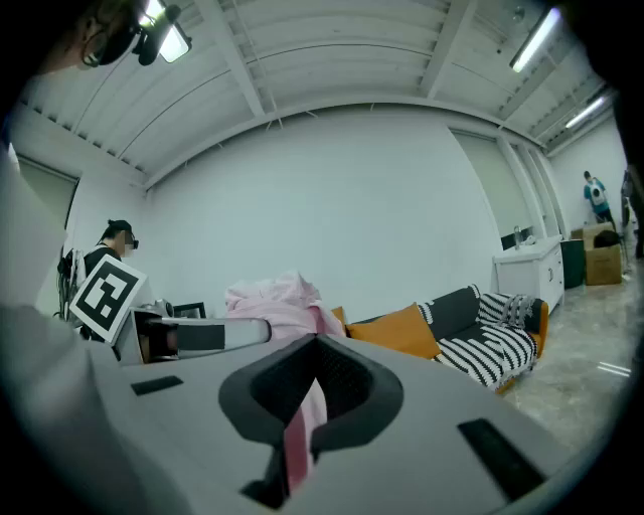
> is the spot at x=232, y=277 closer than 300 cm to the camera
Yes.
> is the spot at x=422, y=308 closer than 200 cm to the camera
Yes.
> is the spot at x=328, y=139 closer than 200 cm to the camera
Yes.
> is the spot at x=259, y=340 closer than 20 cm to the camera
Yes.
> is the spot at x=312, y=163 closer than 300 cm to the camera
Yes.
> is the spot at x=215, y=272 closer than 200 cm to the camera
Yes.
